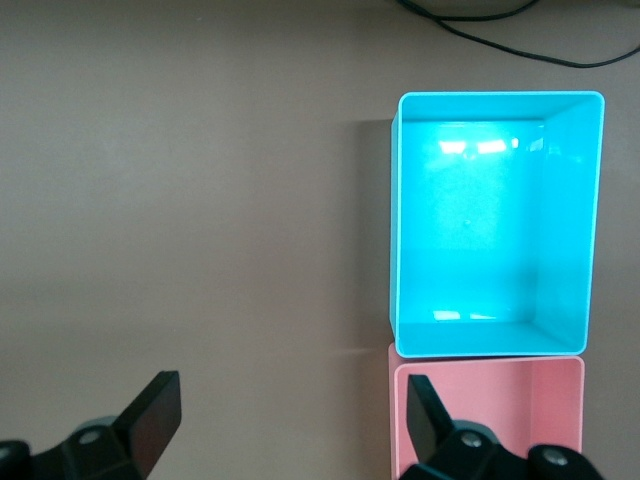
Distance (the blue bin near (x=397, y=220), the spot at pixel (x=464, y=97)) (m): 0.164
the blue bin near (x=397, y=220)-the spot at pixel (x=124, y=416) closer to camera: spot at pixel (x=124, y=416)
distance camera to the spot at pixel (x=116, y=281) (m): 0.576
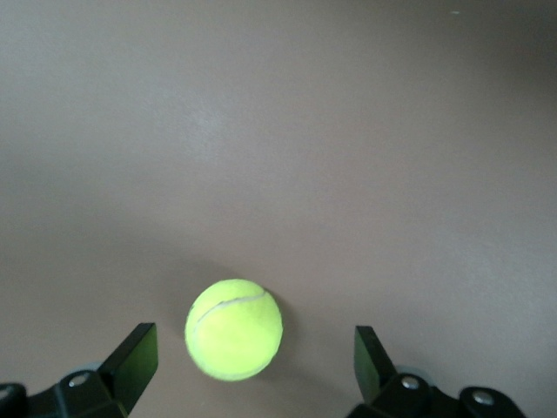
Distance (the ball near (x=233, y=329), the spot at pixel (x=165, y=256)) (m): 0.103
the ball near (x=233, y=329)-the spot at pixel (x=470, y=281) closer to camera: ball near (x=233, y=329)
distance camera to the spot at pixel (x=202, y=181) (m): 0.283
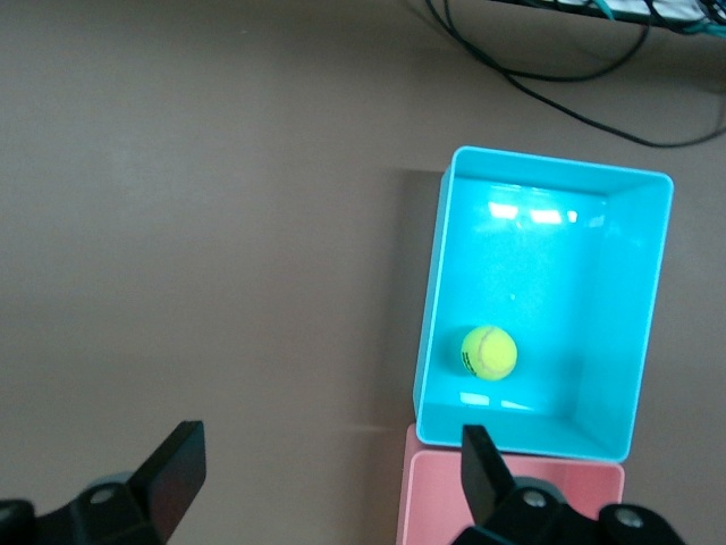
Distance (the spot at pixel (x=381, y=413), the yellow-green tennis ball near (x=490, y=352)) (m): 0.168
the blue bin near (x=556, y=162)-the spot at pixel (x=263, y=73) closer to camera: blue bin near (x=556, y=162)
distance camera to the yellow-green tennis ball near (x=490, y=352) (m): 0.509
